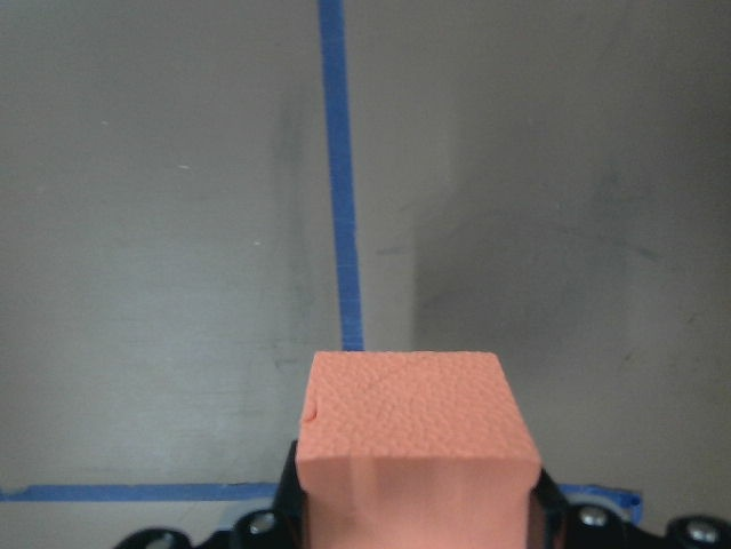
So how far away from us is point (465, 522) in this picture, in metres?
approx. 0.122 m

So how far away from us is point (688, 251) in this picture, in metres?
approx. 0.225 m

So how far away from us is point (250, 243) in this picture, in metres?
approx. 0.235 m

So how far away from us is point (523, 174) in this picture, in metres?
approx. 0.222 m

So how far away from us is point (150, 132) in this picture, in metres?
approx. 0.226 m

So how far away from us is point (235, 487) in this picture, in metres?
approx. 0.264 m

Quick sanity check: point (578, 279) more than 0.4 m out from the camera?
no

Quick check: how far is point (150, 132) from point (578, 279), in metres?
approx. 0.195 m

